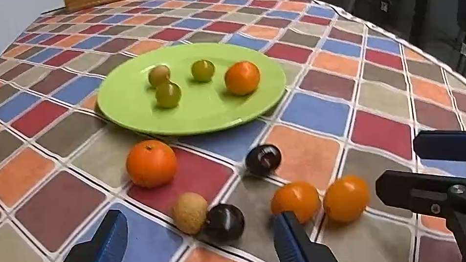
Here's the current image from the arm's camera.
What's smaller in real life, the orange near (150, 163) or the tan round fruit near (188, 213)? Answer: the tan round fruit
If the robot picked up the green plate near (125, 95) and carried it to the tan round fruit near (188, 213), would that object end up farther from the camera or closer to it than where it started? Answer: closer
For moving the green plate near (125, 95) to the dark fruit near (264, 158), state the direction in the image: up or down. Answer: down
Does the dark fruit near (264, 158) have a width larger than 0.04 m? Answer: no
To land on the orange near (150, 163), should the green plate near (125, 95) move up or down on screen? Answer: down
